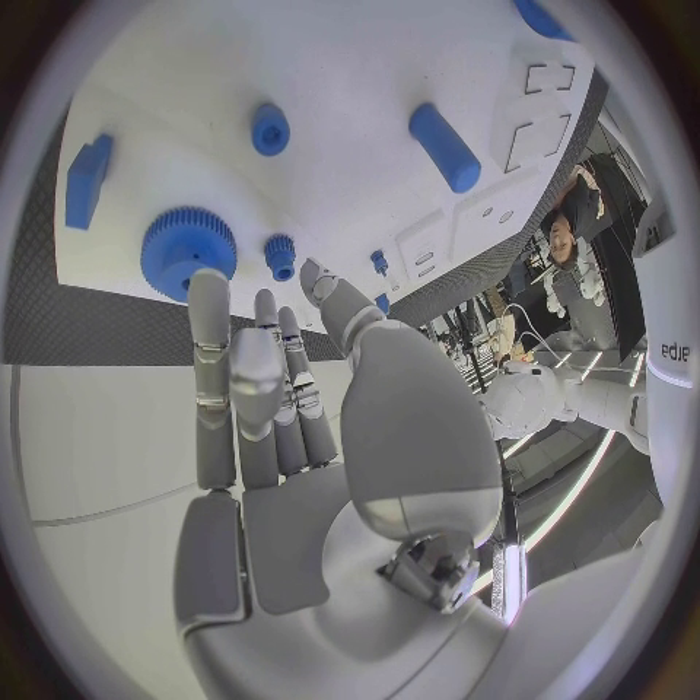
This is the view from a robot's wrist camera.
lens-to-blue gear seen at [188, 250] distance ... 0.083 metres
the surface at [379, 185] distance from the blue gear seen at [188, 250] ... 0.120 metres
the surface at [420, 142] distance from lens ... 0.071 metres
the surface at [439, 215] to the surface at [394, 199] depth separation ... 0.027 metres
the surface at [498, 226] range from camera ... 0.199 metres
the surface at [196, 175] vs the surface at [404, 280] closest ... The surface at [196, 175]
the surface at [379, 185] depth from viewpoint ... 0.111 metres
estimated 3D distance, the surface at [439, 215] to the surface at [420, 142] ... 0.106 metres
